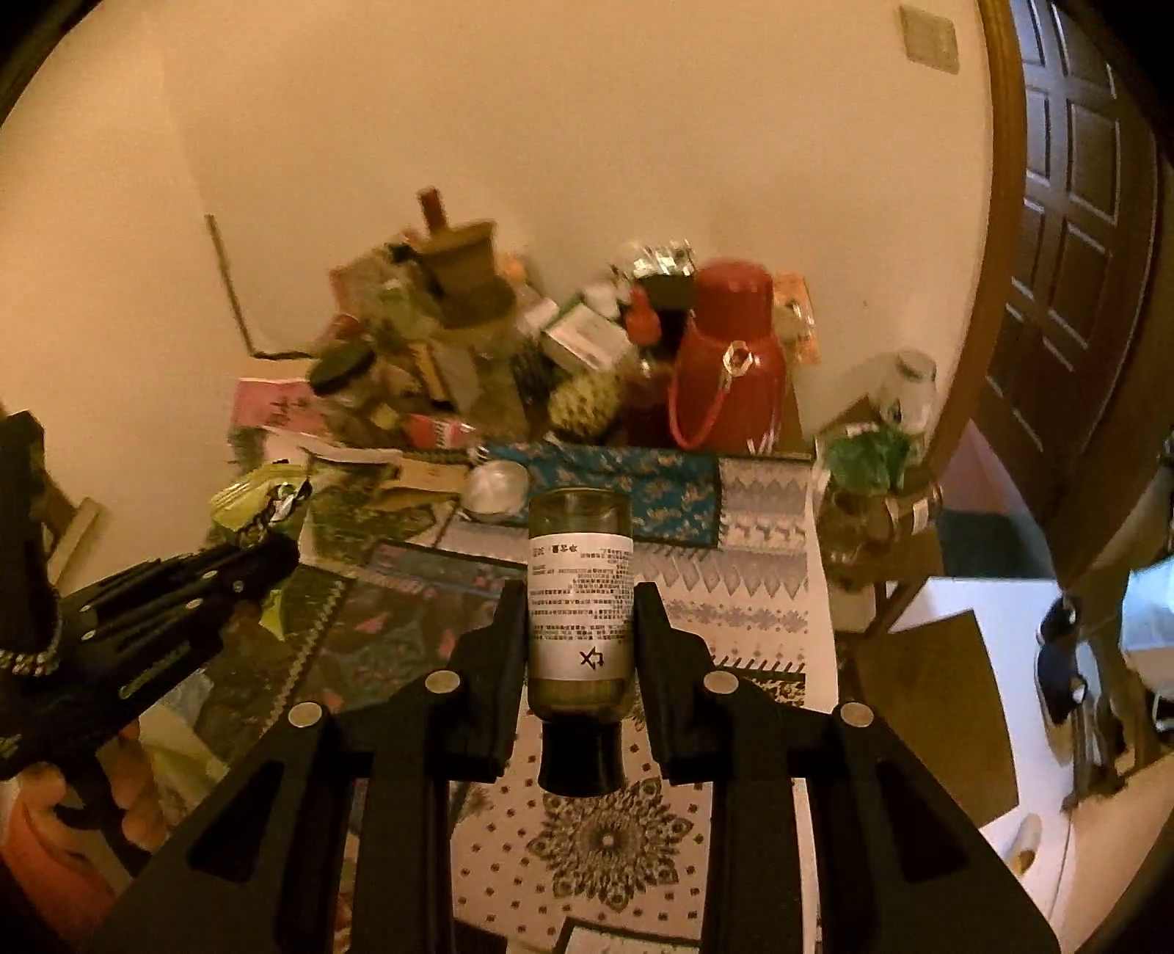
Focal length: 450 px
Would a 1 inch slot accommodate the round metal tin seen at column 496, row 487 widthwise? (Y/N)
N
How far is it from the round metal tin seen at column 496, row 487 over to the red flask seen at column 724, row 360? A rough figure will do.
About 9 inches.
